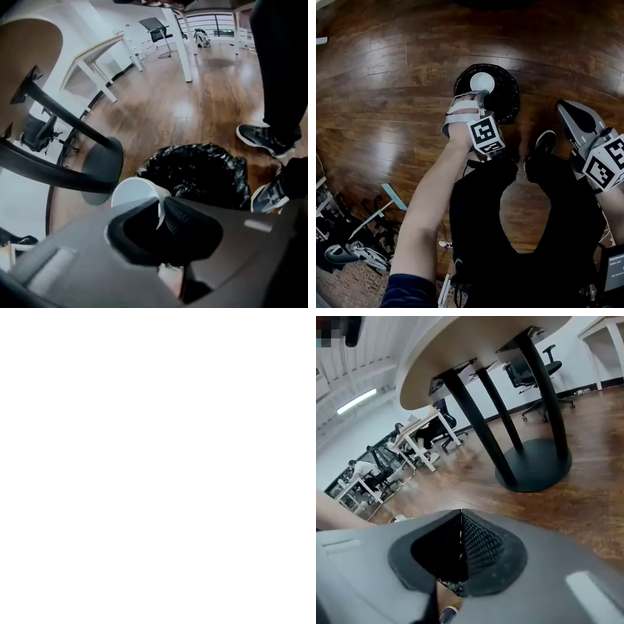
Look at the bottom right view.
Operator: Depth check: which is nearer the camera, the spot at <370, 399> or the spot at <387, 360>?
Robot: spot at <387, 360>
Operator: From where this photo was taken, how far away is the spot at <456, 465>? Report lengths in m.
Robot: 1.26
Operator: Does the spot at <486, 441> fall at a range of less than 0.9m from the camera?
Robot: yes
